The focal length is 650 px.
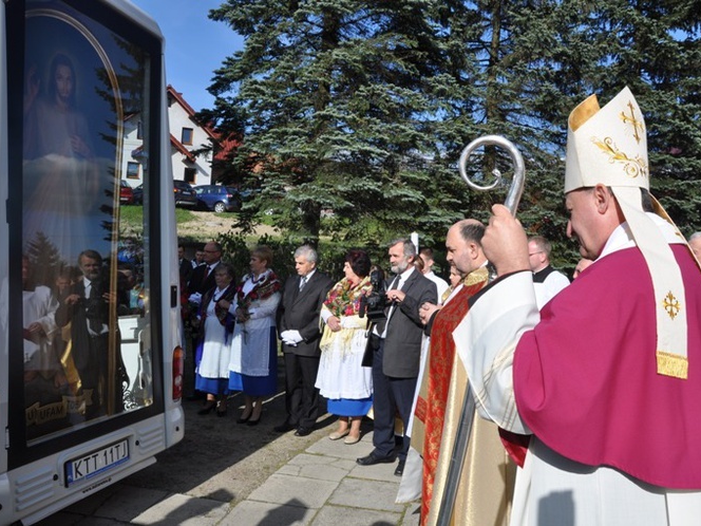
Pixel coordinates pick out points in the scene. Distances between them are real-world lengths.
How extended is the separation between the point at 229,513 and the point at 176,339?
1.27m

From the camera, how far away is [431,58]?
48.8 feet

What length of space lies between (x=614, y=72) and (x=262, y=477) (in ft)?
43.5

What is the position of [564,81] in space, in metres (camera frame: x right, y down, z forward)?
(5.03, -4.26, 15.19)

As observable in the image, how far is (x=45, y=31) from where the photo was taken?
3469 mm

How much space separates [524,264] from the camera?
1.94m

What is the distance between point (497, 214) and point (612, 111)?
53 cm

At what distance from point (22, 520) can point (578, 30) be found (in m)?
15.2

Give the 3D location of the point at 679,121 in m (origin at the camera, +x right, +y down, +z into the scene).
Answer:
(7.26, -3.11, 14.22)

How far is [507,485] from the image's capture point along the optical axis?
3125mm

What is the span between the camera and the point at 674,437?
5.36 feet

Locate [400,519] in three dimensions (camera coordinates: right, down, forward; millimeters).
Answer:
(353, 1799, 4554)

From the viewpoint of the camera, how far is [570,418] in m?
1.64

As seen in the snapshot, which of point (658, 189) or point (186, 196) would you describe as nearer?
point (658, 189)

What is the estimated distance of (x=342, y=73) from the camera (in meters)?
13.7

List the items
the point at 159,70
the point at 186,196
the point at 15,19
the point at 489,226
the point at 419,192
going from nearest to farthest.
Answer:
the point at 489,226
the point at 15,19
the point at 159,70
the point at 419,192
the point at 186,196

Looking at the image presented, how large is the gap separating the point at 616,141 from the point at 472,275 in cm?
181

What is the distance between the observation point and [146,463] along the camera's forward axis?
4303 millimetres

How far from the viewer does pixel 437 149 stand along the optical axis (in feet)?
45.7

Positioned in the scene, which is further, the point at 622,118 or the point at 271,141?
the point at 271,141

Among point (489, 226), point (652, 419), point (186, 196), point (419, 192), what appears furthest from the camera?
point (186, 196)

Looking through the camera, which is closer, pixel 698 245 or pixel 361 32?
pixel 698 245

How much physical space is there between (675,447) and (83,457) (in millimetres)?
3162
